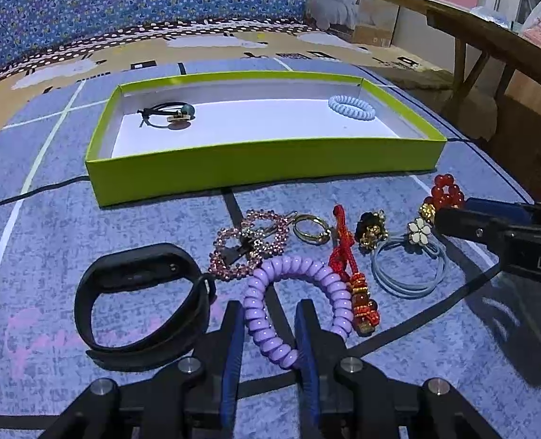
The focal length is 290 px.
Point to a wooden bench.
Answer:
(505, 45)

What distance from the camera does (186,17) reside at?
43.93 inches

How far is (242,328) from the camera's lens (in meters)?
0.103

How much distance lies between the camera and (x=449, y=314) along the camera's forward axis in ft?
0.429

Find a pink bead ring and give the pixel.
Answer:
(248,242)

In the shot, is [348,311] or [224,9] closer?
[348,311]

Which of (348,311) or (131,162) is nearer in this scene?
(348,311)

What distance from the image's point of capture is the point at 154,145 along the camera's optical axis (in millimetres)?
216

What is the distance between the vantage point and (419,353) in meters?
0.114

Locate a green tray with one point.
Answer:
(262,173)

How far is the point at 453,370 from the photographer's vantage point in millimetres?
107

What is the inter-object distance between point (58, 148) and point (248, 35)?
105.6 cm

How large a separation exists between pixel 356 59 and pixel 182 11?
0.868 meters

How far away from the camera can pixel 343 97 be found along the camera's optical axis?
317mm

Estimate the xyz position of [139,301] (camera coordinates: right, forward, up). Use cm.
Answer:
(-6.1, 12.2, -3.8)

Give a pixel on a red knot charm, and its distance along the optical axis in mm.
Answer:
[351, 273], 142 mm

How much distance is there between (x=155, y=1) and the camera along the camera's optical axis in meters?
0.989

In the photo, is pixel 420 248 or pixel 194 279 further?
pixel 420 248

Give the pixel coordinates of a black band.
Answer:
(139, 301)

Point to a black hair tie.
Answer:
(165, 114)

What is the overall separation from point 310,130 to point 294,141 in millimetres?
90

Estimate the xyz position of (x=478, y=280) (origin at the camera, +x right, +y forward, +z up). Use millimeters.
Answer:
(133, 150, -37)

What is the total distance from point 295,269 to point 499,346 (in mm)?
129
